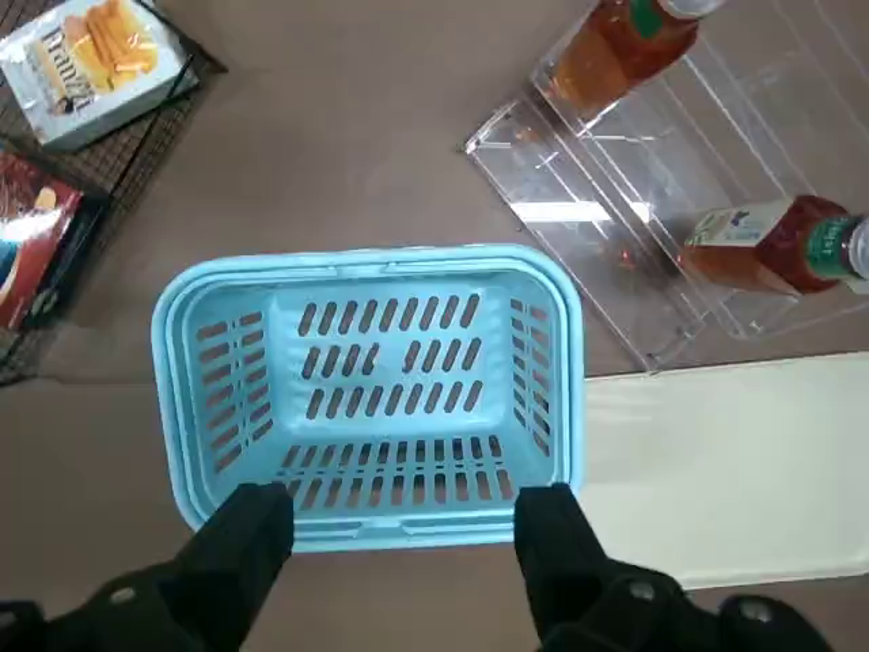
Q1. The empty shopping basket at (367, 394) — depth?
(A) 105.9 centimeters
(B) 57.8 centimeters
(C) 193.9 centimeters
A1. (B) 57.8 centimeters

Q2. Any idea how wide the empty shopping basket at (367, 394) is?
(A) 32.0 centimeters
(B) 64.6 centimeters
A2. (A) 32.0 centimeters

